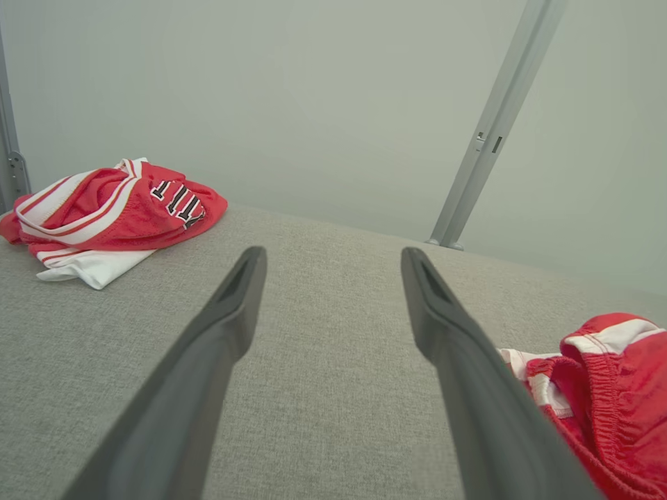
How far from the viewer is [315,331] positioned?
0.924 feet

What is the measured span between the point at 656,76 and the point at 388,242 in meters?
0.672

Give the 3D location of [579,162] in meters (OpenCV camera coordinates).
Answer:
(0.533, -0.189, 0.735)

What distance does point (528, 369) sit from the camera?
268 mm

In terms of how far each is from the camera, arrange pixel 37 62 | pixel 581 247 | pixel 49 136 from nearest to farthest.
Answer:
pixel 37 62
pixel 49 136
pixel 581 247

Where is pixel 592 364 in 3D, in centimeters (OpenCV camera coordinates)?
(18.0, 8.0, 24.0)

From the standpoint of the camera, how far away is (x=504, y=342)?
325 mm

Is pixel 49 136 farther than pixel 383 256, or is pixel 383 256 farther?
pixel 49 136

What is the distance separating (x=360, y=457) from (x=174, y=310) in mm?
172

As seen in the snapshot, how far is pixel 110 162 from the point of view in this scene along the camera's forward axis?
28.25 inches

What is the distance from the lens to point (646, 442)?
0.223m

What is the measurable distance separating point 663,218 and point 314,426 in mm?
1002

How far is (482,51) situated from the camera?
2.036ft

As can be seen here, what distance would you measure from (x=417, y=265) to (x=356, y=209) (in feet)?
2.269

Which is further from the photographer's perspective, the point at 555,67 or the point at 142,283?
the point at 555,67

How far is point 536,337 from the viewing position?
34.3 centimetres

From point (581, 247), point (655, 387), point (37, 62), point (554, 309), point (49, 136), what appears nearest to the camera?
point (655, 387)

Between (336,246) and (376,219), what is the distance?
1.307ft

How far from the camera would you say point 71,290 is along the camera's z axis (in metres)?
0.262

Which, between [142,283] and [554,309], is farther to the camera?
[554,309]

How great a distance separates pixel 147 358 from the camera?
22.9cm

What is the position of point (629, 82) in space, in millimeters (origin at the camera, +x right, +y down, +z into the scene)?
(584, -329, 652)

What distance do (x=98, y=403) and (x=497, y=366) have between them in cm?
22.6
